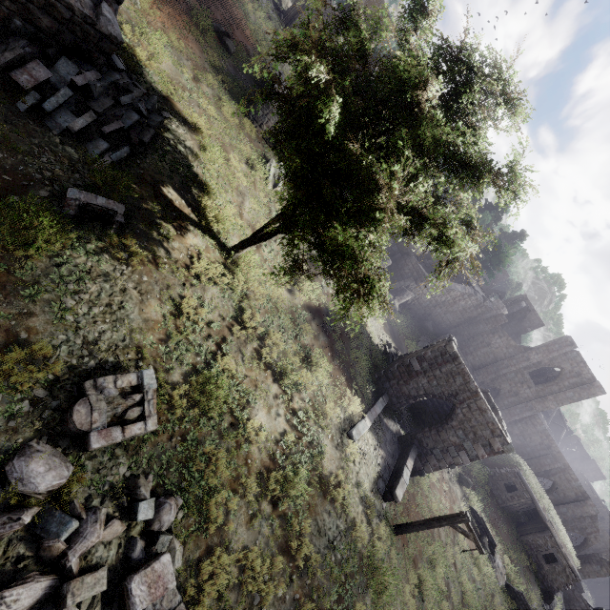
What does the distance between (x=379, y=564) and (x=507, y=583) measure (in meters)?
18.2

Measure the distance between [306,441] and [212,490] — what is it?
413cm

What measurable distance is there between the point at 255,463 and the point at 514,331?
172 feet

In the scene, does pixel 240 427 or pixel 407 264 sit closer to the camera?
pixel 240 427

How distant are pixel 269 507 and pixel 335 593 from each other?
3265mm

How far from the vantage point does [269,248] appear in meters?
15.0

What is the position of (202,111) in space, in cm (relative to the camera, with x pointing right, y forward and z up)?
(-493, 1468, 929)

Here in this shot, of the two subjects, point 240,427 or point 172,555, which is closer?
point 172,555

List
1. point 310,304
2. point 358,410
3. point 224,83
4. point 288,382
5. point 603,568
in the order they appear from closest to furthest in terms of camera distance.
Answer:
point 288,382 → point 358,410 → point 310,304 → point 224,83 → point 603,568

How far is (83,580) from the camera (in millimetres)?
4879

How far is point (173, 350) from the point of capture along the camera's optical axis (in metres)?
8.39

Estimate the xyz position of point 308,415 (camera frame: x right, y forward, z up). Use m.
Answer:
(0.13, 11.75, -4.24)

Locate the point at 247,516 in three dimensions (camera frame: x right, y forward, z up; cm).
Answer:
(-159, 841, -582)

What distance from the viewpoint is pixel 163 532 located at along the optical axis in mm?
6500

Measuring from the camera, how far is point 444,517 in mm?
12867

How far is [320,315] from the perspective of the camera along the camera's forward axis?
15727mm

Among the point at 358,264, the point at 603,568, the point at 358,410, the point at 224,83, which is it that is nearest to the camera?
the point at 358,264

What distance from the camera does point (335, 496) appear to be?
10766mm

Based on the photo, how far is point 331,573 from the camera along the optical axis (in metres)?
9.34

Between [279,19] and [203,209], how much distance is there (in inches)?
1302

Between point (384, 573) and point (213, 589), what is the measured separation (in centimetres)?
753

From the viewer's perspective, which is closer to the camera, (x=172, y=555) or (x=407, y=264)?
(x=172, y=555)

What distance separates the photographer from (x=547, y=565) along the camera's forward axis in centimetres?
2427
